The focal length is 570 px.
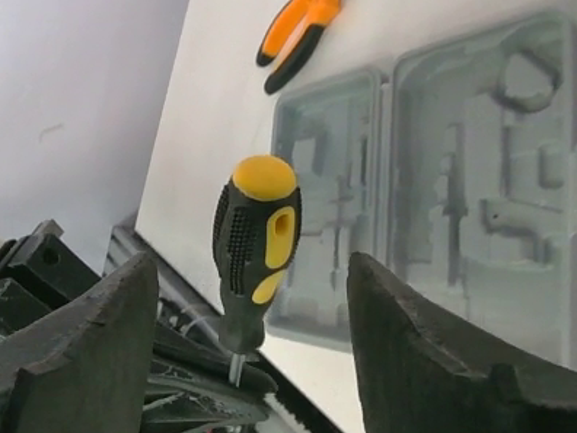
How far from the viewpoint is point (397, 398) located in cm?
9.8

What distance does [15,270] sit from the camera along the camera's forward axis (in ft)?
0.760

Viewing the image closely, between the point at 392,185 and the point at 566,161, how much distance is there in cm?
11.0

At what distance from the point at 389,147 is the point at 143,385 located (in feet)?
0.934

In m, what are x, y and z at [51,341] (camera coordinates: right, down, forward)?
(-0.036, 0.019, 0.086)

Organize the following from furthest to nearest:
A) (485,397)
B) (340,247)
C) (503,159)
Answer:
1. (340,247)
2. (503,159)
3. (485,397)

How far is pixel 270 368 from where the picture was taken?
498mm

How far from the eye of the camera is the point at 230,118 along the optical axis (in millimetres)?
585

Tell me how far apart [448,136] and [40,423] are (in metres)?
0.334

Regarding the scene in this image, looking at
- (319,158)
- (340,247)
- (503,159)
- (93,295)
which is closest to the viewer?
(93,295)

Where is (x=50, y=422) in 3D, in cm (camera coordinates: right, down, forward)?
(-2.9, 2.5, 6.8)

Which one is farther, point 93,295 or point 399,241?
point 399,241

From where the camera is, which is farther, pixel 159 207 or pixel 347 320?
pixel 159 207

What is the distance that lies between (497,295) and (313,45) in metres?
0.258

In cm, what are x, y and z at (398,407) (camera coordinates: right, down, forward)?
(1.9, 3.2, 9.8)

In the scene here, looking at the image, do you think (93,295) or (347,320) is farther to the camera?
(347,320)

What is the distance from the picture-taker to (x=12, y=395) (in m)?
0.061

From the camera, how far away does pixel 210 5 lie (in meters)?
0.647

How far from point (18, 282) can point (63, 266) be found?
0.019 metres

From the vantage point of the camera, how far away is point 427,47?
36.6 centimetres

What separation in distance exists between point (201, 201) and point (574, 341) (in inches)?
16.13

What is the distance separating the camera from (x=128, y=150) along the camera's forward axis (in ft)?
2.545

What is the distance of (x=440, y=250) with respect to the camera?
13.72 inches
